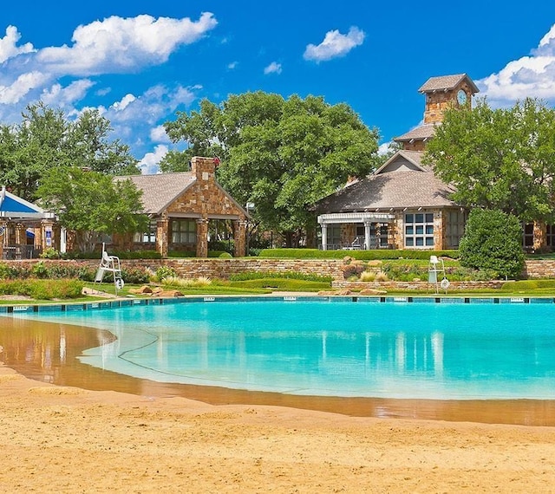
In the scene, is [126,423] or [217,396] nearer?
[126,423]

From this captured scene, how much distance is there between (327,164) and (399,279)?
12844 mm

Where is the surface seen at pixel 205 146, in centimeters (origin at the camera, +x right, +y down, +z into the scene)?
(-548, -767, 6166)

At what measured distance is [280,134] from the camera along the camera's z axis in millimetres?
52688

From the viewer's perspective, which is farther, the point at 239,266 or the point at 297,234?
the point at 297,234

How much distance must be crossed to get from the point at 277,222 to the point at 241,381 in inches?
1561

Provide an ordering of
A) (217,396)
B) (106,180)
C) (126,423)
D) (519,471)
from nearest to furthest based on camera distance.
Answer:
1. (519,471)
2. (126,423)
3. (217,396)
4. (106,180)

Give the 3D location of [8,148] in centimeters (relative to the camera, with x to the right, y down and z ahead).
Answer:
(-2100, -768, 6278)

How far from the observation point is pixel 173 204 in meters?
48.6

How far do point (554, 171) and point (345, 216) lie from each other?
12.4 meters

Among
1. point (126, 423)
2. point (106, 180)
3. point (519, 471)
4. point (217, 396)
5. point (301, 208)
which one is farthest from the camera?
point (301, 208)

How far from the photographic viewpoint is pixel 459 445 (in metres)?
9.32

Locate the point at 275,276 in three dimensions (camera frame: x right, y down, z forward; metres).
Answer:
(-0.12, 1.65, 44.47)

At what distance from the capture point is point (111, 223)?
43.8 metres

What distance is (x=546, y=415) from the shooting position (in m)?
11.8

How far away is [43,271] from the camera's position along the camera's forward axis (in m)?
37.4

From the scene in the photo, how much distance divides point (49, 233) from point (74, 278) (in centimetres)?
1650

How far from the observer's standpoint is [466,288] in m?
39.3

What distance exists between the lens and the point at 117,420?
1066 cm

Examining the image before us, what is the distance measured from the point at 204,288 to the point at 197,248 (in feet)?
34.5

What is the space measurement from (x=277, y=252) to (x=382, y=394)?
3615 centimetres

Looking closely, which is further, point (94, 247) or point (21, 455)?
point (94, 247)

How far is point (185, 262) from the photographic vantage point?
44500 mm
